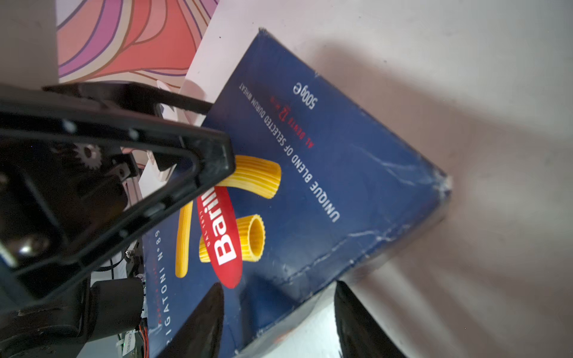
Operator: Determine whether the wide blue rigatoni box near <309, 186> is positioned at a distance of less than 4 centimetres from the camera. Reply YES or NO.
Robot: NO
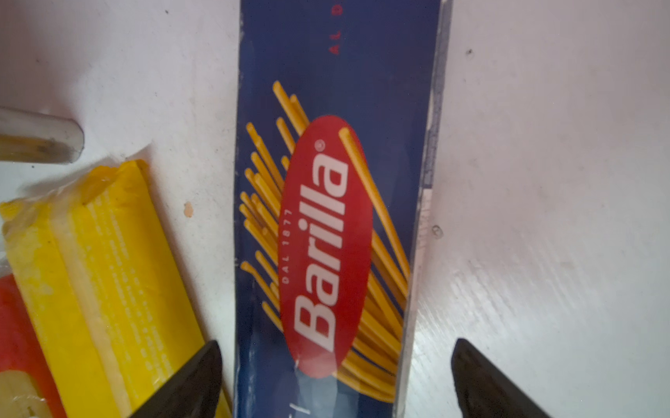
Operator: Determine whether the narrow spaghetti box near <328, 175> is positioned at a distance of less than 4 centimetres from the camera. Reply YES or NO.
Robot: NO
